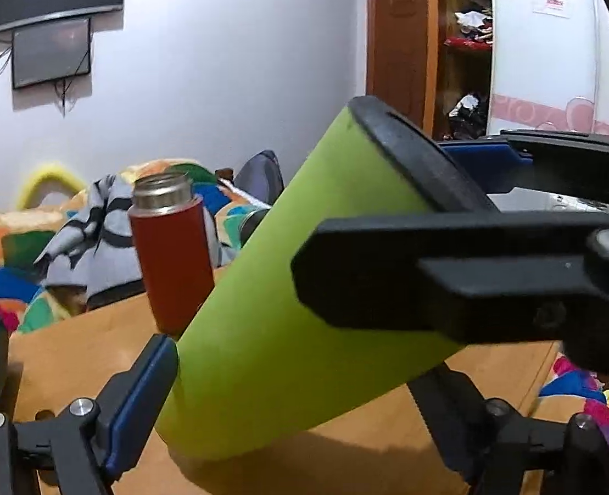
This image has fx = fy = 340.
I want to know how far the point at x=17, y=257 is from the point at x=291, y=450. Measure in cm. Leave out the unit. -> 72.5
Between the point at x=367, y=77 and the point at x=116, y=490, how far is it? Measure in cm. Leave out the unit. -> 269.1
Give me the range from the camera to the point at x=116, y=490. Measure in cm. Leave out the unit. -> 13.1
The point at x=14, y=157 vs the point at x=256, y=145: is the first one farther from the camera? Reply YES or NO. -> NO.
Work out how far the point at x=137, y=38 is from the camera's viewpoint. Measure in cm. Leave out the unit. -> 131.6
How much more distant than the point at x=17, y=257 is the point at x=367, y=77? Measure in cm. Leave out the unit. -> 179.0
